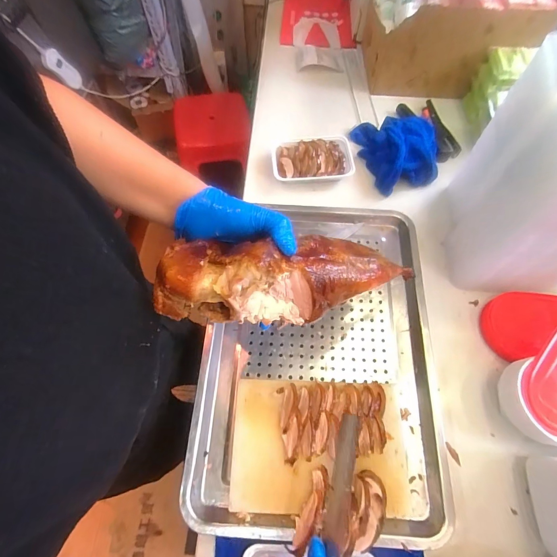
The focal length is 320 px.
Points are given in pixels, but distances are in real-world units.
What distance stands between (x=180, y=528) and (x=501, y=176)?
1.314 m

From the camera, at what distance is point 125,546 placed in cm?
102.2

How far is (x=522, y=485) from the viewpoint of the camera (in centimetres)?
44.8

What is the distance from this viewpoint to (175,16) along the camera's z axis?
116.2 cm

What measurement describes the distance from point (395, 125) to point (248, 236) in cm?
52.6

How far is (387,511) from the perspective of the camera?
0.394 metres

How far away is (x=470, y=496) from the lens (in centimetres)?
44.1

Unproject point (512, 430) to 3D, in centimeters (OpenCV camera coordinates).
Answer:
(34.9, 22.7, 47.5)

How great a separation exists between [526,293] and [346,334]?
310mm

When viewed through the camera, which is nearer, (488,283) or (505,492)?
(505,492)

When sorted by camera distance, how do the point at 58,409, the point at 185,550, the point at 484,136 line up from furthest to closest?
1. the point at 185,550
2. the point at 484,136
3. the point at 58,409

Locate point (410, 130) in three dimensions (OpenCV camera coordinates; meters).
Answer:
(0.261, -0.294, 0.631)

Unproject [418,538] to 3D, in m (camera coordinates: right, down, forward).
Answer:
(0.168, 0.313, 0.383)

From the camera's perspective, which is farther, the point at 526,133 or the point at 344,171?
the point at 344,171

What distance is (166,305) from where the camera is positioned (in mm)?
278

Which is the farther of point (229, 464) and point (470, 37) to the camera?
point (470, 37)

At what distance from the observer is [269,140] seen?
2.480 feet

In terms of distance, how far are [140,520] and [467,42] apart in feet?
5.189

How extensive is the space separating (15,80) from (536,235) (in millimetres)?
572

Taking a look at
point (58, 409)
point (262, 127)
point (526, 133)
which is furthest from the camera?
point (262, 127)

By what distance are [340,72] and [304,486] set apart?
2.916 ft

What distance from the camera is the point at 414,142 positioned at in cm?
61.7

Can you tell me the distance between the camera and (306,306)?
33.1 centimetres
